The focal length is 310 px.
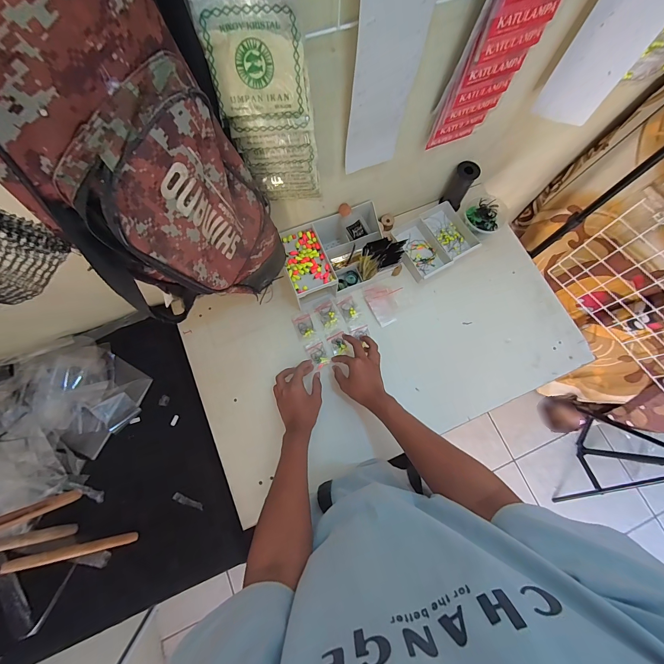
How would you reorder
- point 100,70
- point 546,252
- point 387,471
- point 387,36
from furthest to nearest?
point 546,252 → point 387,471 → point 387,36 → point 100,70

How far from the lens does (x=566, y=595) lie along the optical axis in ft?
0.74

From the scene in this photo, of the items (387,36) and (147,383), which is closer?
(387,36)

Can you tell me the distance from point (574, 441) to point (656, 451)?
24.3cm

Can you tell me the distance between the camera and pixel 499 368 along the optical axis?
681 millimetres

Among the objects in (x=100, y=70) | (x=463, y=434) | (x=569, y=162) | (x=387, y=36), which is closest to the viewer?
(x=100, y=70)

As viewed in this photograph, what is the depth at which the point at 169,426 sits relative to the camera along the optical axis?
0.62 metres

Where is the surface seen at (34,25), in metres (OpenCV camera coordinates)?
(-0.166, -0.171, 0.171)

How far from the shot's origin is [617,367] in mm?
1012

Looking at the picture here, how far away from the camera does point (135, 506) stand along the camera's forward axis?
58.2 cm

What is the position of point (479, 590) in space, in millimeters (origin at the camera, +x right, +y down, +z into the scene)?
(111, 194, 238)

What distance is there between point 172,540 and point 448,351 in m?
0.65

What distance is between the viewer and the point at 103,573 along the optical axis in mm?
552

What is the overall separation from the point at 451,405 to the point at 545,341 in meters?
0.26

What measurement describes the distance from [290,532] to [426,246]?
2.102ft

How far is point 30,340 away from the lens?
686 mm

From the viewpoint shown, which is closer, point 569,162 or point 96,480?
point 96,480

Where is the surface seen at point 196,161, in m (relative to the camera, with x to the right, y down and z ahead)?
(-0.122, -0.153, 0.277)

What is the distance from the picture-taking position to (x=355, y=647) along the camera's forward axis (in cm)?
22.5

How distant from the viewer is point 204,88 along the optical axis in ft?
1.02

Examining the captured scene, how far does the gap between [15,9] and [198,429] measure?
602mm

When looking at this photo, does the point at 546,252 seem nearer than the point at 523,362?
No

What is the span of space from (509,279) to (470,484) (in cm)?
51.5
